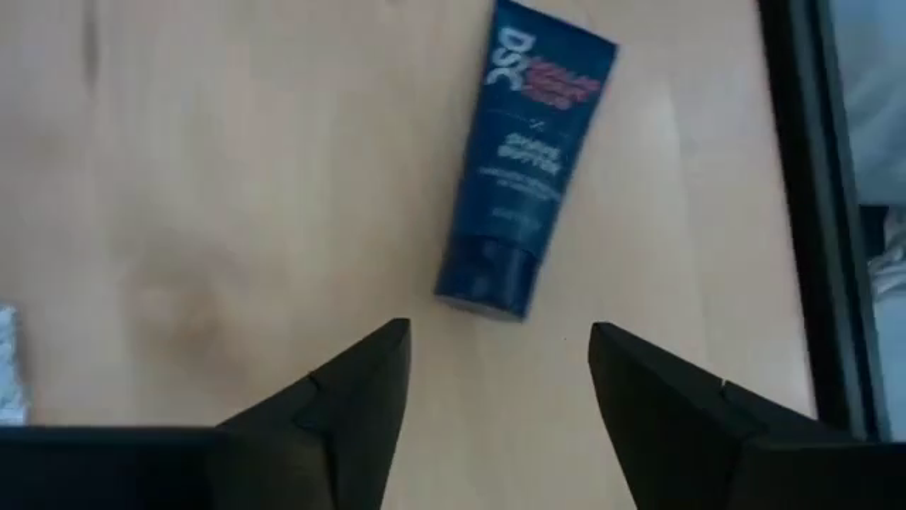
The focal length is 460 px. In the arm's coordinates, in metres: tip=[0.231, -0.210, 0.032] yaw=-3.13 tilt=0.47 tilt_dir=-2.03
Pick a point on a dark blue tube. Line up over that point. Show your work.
Dark blue tube: pixel (548, 63)
Going straight down, the gripper lands at: (460, 326)
Error right in the image: about 0.025 m
Error up in the image: about 0.084 m
Image right, in the arm's axes = (cos(yaw), sin(yaw)) = (cos(-3.13), sin(-3.13)) = (-1.000, -0.012)
Image up, in the arm's axes = (-sin(yaw), cos(yaw)) = (0.012, -1.000)
Move = error right * image right + error up * image up = 0.025 * (-1.000, -0.012) + 0.084 * (0.012, -1.000) = (-0.024, -0.084) m
New position = tip + move = (0.231, -0.210) + (-0.024, -0.084) = (0.207, -0.294) m
Distance to move = sqrt((-0.024)^2 + (-0.084)^2) = 0.087 m
Lined up before the move (within 0.02 m)? 0.087 >= 0.02, so no
